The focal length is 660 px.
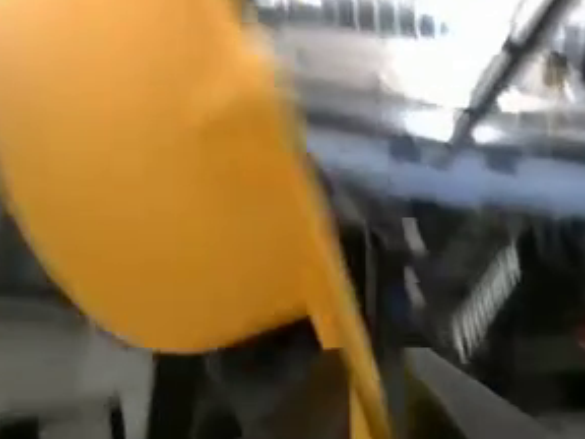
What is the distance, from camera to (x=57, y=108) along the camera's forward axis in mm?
94

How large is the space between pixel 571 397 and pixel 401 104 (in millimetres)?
4532

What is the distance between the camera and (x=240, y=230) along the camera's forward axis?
0.309 ft

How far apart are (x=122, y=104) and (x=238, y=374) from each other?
0.353 feet

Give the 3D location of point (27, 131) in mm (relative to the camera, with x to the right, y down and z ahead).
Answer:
(-38, -12, 95)

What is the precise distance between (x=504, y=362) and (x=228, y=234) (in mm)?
150

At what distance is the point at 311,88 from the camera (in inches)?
180.11

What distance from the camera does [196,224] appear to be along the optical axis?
0.095 m

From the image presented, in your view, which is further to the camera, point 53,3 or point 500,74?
point 500,74

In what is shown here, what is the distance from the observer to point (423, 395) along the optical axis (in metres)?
0.088

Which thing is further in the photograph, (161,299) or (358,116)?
(358,116)

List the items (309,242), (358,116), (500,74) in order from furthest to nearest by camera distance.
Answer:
(358,116) > (500,74) > (309,242)

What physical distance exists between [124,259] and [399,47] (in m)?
4.227

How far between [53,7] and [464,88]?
452.1 cm

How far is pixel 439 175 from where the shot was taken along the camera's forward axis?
15.788ft

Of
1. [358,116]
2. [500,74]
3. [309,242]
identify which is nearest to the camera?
[309,242]

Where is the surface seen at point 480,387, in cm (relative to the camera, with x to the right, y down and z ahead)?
(2.5, 2.2, 8.6)

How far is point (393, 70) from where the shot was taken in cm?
435.3

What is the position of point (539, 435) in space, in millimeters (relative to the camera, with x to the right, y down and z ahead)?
(27, 24, 70)

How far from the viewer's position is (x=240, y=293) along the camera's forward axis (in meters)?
0.097

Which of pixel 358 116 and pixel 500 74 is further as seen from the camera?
pixel 358 116

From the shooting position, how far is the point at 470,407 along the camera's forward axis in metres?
0.079
